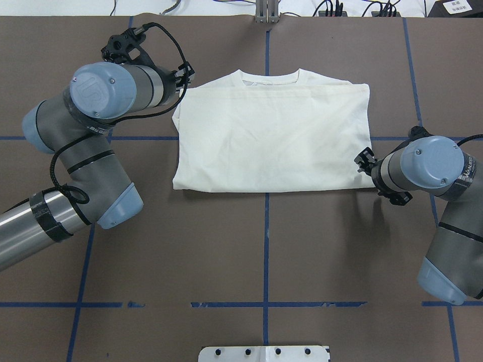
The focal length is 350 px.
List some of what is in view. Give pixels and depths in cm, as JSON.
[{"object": "aluminium frame post", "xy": [266, 11], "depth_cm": 99.3}]
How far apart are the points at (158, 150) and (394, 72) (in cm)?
67.2
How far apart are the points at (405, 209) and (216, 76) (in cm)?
60.9
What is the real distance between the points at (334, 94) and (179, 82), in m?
0.43
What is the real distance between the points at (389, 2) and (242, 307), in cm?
103.6
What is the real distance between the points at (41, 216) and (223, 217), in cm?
38.4
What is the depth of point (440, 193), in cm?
54.6
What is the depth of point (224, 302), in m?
0.76
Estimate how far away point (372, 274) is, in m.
0.79
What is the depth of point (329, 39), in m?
1.02
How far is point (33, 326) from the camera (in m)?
0.74
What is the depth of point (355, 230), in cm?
82.3
